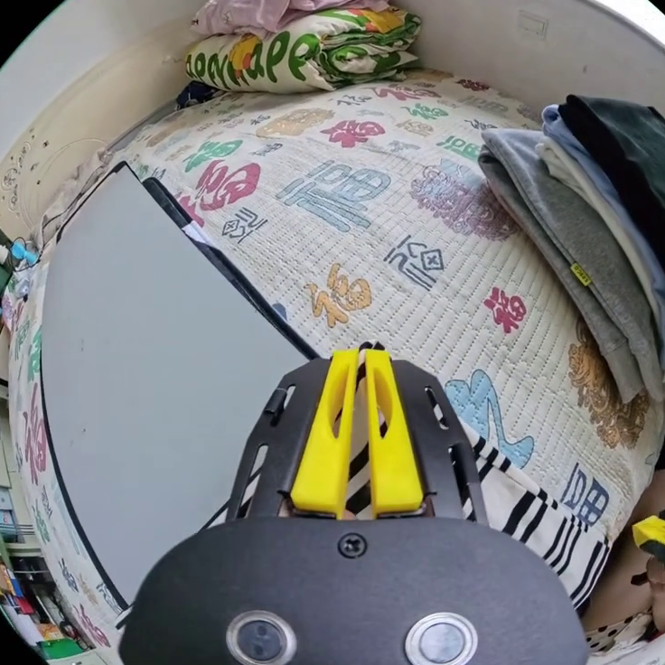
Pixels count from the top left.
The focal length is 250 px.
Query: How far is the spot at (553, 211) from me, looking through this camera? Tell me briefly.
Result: Roughly 24.3 centimetres.
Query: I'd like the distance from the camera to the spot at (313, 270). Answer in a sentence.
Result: It's roughly 32.7 centimetres from the lens.
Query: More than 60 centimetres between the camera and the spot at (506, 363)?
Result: no
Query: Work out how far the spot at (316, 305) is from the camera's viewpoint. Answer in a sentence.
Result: I'd say 30.3 centimetres.
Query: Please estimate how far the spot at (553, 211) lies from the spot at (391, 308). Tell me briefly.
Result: Around 27.7 centimetres.
